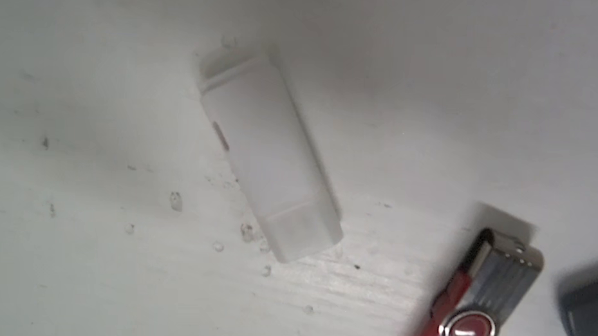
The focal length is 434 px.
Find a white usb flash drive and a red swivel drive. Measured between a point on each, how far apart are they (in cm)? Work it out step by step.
White usb flash drive: pixel (270, 154), depth ≈ 11.5 cm
Red swivel drive: pixel (474, 308), depth ≈ 12.8 cm
Offset in the image plane ≈ 7.2 cm
Depth offset = 12.8 − 11.5 = 1.3 cm
Straight-line distance = √(offset in the image plane² + depth offset²) = √(7.2² + 1.3²) = 7.3 cm
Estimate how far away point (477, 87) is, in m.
0.111
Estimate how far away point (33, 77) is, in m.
0.109
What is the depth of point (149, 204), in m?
0.124
